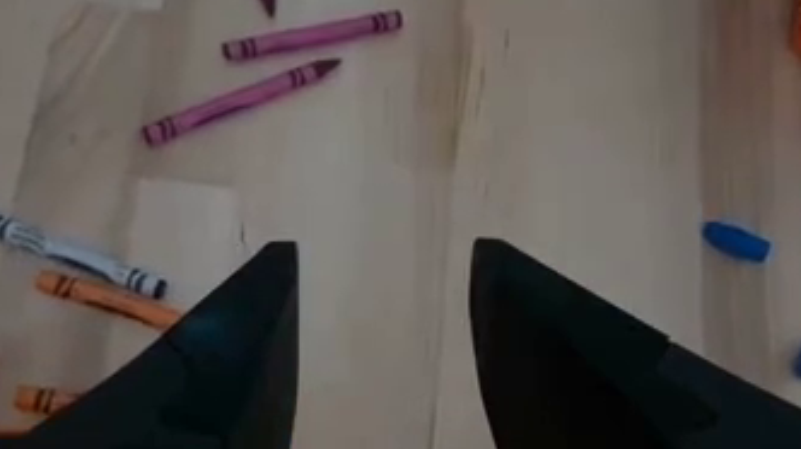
[request] Is the magenta crayon near (305, 76) positioned to the right of the end effector?
[reply] nope
[request] gripper needs to avoid the purple crayon near (384, 22) — move left or right?
[reply] left
